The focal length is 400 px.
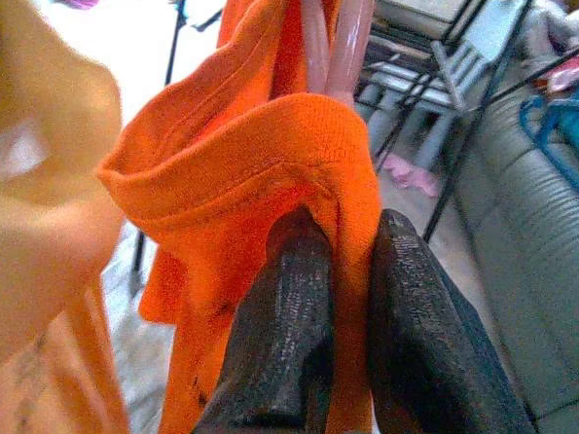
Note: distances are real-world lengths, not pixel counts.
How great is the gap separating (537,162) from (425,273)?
99.1 centimetres

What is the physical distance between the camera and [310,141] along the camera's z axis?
7.4 centimetres

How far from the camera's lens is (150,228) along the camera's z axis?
10.4cm

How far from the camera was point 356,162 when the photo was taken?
80mm

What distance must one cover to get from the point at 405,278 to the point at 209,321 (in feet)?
0.218

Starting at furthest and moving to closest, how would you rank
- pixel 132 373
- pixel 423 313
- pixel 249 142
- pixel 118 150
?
pixel 132 373
pixel 118 150
pixel 249 142
pixel 423 313

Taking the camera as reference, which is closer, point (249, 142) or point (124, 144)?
point (249, 142)

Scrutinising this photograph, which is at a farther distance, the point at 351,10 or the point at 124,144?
the point at 124,144

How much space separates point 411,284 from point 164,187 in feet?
0.207

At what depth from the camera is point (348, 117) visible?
8.2cm

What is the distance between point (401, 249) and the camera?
0.068 metres

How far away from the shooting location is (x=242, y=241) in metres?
0.099

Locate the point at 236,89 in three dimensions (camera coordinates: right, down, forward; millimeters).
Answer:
(-16, -39, 119)

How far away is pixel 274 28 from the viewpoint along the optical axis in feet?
0.387

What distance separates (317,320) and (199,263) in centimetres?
5.1

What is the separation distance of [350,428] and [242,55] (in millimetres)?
100

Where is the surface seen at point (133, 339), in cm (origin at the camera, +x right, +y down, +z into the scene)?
(-30.7, 24.1, 79.3)

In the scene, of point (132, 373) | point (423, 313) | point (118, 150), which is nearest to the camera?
point (423, 313)

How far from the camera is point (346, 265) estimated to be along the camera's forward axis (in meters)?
0.074

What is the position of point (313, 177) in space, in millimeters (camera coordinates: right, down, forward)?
(5, -7, 75)

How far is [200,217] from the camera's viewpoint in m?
0.098

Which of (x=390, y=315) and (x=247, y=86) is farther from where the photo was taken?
(x=247, y=86)

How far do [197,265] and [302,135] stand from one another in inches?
1.88
